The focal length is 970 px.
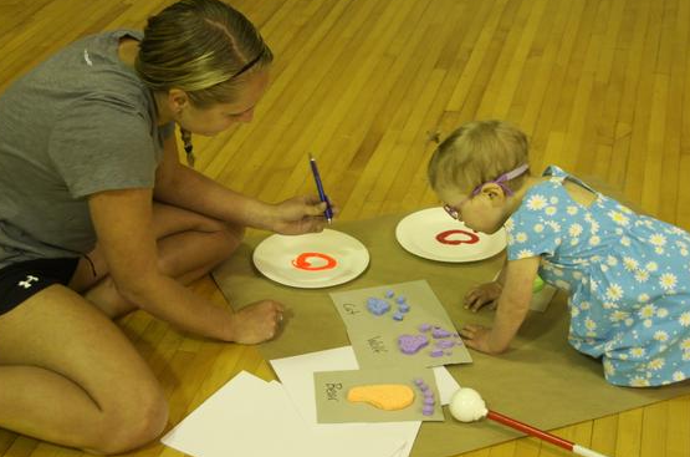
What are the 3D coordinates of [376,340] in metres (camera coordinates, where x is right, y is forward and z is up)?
(0.06, 1.91, -0.22)

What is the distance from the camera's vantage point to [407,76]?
2.97 metres

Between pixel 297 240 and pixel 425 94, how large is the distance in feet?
2.85

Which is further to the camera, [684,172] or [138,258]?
[684,172]

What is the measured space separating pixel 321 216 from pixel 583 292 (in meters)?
0.60

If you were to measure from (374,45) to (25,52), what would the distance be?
112 cm

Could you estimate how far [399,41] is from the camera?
320cm

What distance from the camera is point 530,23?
334 cm

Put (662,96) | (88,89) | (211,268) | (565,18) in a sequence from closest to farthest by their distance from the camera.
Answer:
(88,89) < (211,268) < (662,96) < (565,18)

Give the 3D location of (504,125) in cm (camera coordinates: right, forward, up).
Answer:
(28, 170, 18)

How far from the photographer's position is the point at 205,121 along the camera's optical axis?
1632 mm

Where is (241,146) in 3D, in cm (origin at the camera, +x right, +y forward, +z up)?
(-28, 261, 22)

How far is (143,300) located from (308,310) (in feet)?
1.31

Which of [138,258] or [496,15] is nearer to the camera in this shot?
[138,258]

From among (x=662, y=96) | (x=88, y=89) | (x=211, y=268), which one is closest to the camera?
(x=88, y=89)

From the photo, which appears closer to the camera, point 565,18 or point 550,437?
point 550,437

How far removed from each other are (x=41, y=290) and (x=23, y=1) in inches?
83.1

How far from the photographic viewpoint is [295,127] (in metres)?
2.70

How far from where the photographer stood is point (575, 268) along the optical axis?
172cm

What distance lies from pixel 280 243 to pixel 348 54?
1115 millimetres

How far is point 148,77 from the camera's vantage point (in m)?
1.59

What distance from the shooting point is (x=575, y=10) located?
11.2 ft

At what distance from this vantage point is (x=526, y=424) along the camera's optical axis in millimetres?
1706
